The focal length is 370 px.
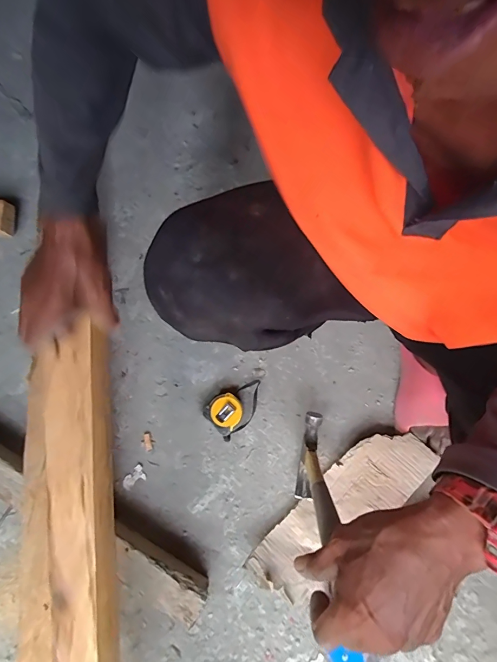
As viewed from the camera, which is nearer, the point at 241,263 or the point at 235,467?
the point at 241,263

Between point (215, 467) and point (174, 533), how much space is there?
0.120 metres

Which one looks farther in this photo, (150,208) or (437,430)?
(150,208)

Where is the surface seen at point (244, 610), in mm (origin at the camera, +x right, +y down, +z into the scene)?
(-5, 426, 562)

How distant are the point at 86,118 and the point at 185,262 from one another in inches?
7.72

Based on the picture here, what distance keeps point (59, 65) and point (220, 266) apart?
0.237 m

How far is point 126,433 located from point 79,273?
35.1cm

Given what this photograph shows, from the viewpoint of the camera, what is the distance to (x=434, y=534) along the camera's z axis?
0.266 meters

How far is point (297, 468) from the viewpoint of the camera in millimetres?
619

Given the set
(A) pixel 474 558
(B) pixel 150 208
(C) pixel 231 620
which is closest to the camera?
(A) pixel 474 558

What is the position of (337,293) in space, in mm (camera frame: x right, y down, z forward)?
(89, -37, 370)

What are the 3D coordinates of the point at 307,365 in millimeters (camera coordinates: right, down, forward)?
(107, 64, 674)

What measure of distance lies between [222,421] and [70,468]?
252 millimetres

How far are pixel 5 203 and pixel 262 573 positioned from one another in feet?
2.608

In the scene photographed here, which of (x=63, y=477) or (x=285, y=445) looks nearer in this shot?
(x=63, y=477)

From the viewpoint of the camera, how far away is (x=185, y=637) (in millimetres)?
553

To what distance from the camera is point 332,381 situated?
2.185 feet

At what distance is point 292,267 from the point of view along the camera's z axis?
32.1 centimetres

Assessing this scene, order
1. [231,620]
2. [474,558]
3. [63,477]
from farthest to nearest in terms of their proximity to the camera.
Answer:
[231,620], [63,477], [474,558]

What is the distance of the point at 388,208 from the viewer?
0.276 m

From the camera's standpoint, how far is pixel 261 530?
59.3 centimetres

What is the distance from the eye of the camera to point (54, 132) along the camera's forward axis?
1.129 feet

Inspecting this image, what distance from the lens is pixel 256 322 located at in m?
0.320
